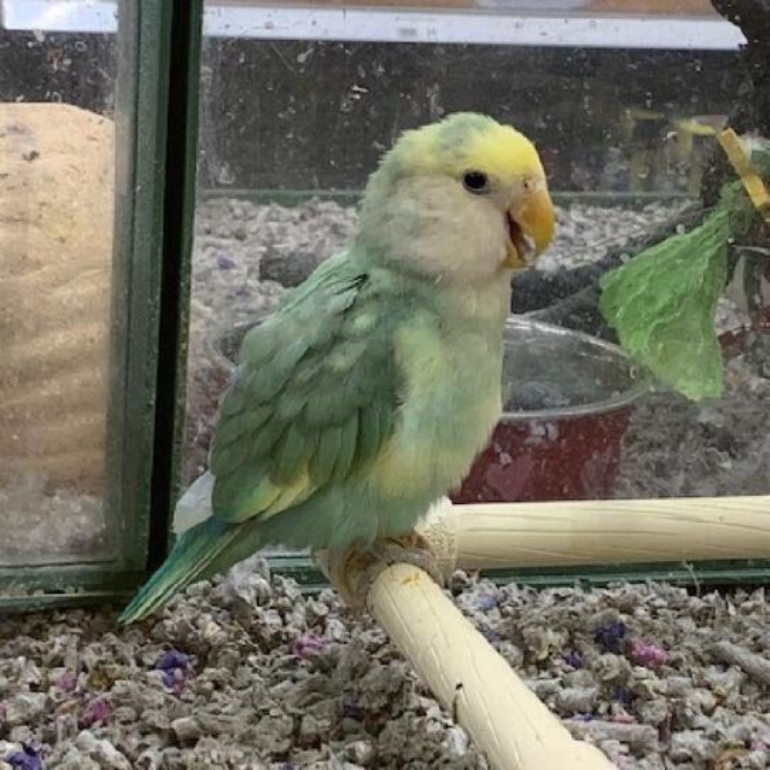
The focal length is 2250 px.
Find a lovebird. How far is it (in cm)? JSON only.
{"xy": [372, 364], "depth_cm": 50.0}
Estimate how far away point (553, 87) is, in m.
0.62
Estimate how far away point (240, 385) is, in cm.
51.9
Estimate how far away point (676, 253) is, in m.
0.57
